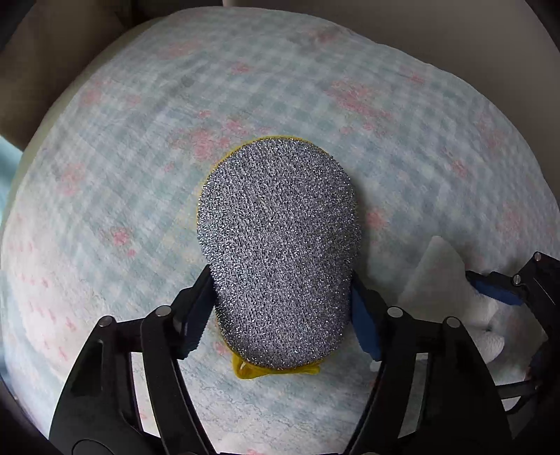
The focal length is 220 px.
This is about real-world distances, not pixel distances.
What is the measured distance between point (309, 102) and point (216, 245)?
11.1cm

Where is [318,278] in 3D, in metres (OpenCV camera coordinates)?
(0.017, 0.028, 0.092)

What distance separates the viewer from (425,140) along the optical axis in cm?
12.7

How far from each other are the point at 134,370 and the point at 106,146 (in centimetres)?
17.3

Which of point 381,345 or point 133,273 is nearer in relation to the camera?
point 381,345

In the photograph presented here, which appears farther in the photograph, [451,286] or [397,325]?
[451,286]

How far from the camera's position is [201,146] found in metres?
0.13

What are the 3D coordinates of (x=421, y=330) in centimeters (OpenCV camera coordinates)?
(5.5, 4.6, 6.2)

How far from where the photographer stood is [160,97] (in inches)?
5.45

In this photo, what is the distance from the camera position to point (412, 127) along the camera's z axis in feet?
0.42

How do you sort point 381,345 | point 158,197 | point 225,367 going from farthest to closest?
point 158,197 → point 225,367 → point 381,345

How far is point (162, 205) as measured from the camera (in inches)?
4.65

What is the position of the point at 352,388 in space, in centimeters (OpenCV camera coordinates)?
(4.2, 10.3, 9.1)

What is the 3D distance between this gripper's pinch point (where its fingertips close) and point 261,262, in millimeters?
41

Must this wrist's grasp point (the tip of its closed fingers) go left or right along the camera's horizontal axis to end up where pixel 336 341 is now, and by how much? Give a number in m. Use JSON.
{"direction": "right", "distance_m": 0.027}

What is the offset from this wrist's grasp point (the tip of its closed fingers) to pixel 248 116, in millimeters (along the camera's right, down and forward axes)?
(-21, -99, 1)

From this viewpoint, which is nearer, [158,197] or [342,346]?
[342,346]

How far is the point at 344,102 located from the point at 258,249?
0.12m

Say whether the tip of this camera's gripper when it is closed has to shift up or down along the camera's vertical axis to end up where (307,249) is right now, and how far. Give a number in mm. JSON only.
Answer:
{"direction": "up", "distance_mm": 20}

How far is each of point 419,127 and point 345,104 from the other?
0.06 meters

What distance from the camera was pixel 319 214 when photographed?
99 millimetres

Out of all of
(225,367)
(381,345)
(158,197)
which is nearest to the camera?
(381,345)

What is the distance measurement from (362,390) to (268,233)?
4.40 inches

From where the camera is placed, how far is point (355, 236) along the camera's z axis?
0.10 m

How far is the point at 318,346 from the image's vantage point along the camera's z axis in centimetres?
8.6

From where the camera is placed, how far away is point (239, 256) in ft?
0.31
